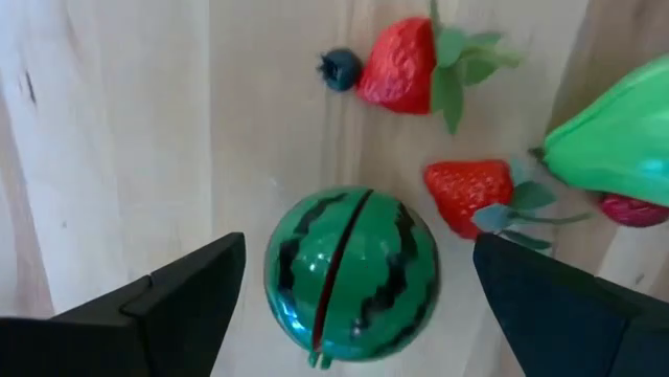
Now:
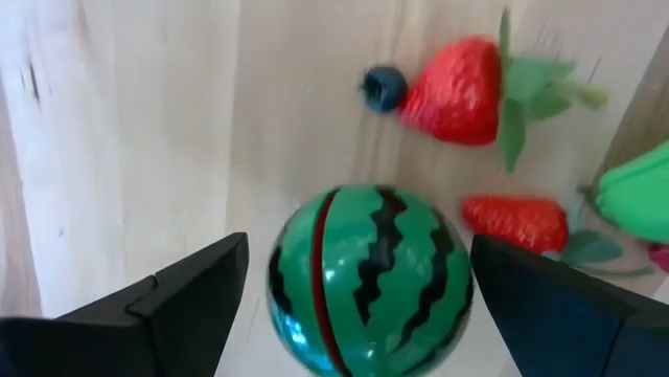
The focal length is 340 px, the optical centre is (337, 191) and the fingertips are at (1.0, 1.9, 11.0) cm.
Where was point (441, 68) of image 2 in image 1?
[383, 46]
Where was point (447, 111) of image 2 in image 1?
[391, 84]
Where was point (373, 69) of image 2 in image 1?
[330, 53]
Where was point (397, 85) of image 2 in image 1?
[351, 65]
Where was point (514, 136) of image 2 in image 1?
[451, 101]
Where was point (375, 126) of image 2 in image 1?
[338, 104]
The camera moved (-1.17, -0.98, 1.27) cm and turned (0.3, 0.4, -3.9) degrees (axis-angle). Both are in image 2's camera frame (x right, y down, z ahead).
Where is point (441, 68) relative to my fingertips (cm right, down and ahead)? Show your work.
Same point in image 1: (383, 46)
Lens distortion: small
Without the rotation = (383, 46) rotated by (-0.3, -0.4, 3.9) degrees = (390, 52)
Disparity in x = 390 - 441 = -51 px
Pixels from centre = 390 - 337 = 53 px
Depth = (focal length · move right - pixels from centre · move ahead) / disparity = (340 · (-1.17) - 53 · 1.27) / (-51) = (-397.8 - 67.31) / (-51) = -465.11 / (-51) = 9.1 cm
Right of the camera = (x - centre x) · depth / focal length = (441 - 337) · 9.1 / 340 = 2.8 cm
Down from the camera = (y - centre y) · depth / focal length = (68 - 191) · 9.1 / 340 = -3.3 cm
From the fingertips = (right, down, depth) - fingertips = (2.8, -3.3, 9.1) - (1.0, 1.9, 11.0) = (1.8, -5.2, -1.9) cm
Between the fingers? no
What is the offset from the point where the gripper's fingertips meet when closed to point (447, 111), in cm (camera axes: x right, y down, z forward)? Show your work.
Same point in image 1: (391, 84)
Lens distortion: small
Without the rotation = (391, 84) rotated by (-0.3, -0.4, 3.9) degrees = (396, 90)
Disparity in x = 396 - 447 = -51 px
Pixels from centre = 396 - 337 = 59 px
Depth = (focal length · move right - pixels from centre · move ahead) / disparity = (340 · (-1.17) - 59 · 1.27) / (-51) = (-397.8 - 74.93) / (-51) = -472.73 / (-51) = 9.3 cm
Right of the camera = (x - centre x) · depth / focal length = (447 - 337) · 9.3 / 340 = 3.0 cm
Down from the camera = (y - centre y) · depth / focal length = (111 - 191) · 9.3 / 340 = -2.2 cm
From the fingertips = (right, down, depth) - fingertips = (3.0, -2.2, 9.3) - (1.0, 1.9, 11.0) = (2.0, -4.1, -1.7) cm
Between the fingers? no
